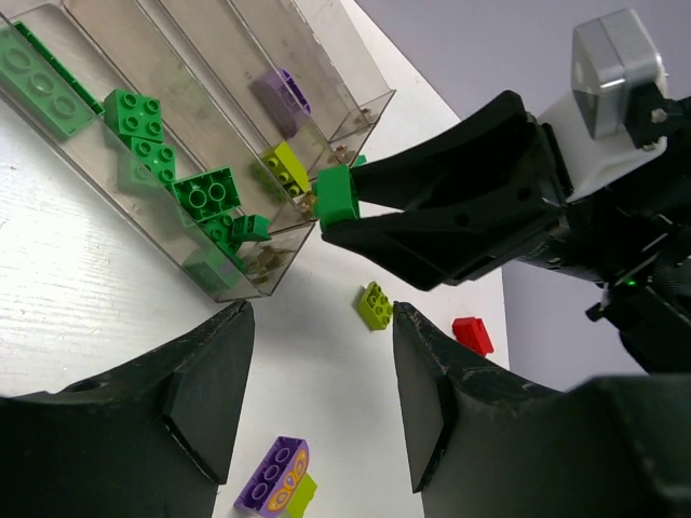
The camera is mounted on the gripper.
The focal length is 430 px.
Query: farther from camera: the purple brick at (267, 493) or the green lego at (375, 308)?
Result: the green lego
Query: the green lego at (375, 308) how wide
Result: 1.4 inches
